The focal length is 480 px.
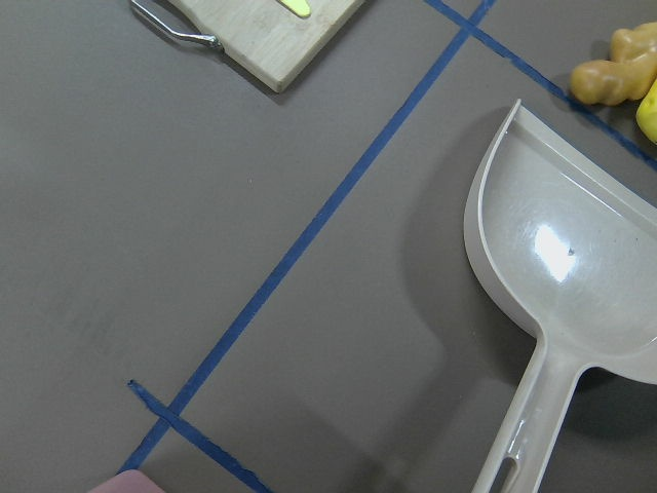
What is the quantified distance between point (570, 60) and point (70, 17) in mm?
420

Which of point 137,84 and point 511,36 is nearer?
point 137,84

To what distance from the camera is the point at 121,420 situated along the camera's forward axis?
13.19 inches

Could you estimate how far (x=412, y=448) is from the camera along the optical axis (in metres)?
0.350

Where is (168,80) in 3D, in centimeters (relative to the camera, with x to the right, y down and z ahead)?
(-12.7, -13.4, 37.9)

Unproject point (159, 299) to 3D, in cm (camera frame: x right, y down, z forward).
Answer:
(-12.4, 3.7, 35.1)

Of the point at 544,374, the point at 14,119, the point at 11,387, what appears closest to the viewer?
the point at 544,374

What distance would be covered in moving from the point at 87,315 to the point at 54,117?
15.5cm

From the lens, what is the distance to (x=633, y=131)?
1.348 feet

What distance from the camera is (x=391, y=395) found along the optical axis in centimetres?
35.5

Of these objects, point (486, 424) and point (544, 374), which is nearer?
point (544, 374)

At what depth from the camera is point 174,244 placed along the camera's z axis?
35.8 cm

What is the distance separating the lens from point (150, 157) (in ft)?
1.204

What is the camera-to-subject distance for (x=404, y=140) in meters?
0.389

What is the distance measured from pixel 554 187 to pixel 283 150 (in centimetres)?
22.4

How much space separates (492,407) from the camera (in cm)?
36.0

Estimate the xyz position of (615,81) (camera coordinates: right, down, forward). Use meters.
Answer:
(0.235, -0.138, 0.391)

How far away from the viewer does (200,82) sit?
0.381 meters

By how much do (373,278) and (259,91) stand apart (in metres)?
0.175

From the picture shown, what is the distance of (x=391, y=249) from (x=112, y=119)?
23.9 cm

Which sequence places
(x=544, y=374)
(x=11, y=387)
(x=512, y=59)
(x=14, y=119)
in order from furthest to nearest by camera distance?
(x=512, y=59)
(x=14, y=119)
(x=11, y=387)
(x=544, y=374)

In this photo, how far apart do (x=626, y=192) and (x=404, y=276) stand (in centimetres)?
20.4

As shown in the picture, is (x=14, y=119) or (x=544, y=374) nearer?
(x=544, y=374)
